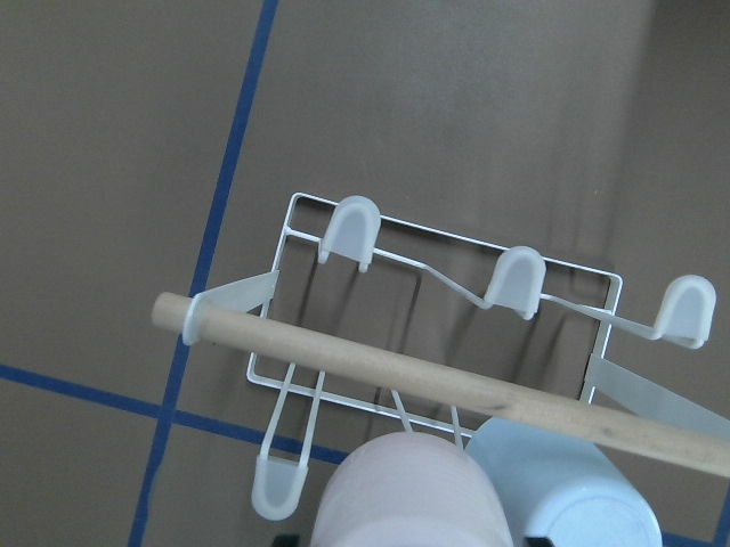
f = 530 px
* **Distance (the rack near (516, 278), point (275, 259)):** 18.9 centimeters.
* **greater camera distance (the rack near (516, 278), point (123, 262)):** Point (123, 262).
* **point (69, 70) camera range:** 36.2 centimeters.
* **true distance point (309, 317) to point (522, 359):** 15.0 centimeters.
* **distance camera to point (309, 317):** 36.5 centimeters.
